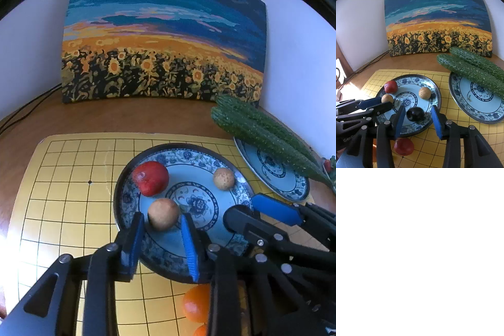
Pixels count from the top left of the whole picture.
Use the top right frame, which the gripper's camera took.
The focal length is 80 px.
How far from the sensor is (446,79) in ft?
0.625

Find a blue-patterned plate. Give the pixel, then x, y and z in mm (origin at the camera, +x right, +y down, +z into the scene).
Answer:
[435,90], at (31, 13, 158)

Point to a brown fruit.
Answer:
(387, 98)

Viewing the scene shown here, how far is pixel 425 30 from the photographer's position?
0.270m

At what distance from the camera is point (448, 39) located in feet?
0.872

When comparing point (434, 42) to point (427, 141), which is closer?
point (427, 141)

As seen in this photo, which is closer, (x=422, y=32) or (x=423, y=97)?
(x=423, y=97)

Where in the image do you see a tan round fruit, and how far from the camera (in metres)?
[424, 93], 0.145 metres

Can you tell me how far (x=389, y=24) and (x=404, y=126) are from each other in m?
0.408

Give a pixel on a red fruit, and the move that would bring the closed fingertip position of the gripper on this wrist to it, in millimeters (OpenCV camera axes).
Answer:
(390, 87), offset (-63, -34, 37)

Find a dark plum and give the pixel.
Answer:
(415, 113)

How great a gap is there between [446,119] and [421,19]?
351mm

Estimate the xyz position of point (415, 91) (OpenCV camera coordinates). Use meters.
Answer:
(-0.011, 0.016, 0.177)

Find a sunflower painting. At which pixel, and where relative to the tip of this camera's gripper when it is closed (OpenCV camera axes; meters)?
(438, 28), offset (0.073, -0.262, 0.126)

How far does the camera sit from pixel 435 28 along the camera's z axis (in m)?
0.255

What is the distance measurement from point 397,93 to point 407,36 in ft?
0.843

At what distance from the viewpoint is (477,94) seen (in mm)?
138

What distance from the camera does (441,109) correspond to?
0.460ft

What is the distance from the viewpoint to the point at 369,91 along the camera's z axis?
0.701ft

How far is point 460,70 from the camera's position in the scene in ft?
0.474

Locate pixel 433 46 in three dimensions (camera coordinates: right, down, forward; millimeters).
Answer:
(55, -153, 297)

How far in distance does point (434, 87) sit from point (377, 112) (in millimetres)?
118

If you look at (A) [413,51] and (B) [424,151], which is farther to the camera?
(A) [413,51]
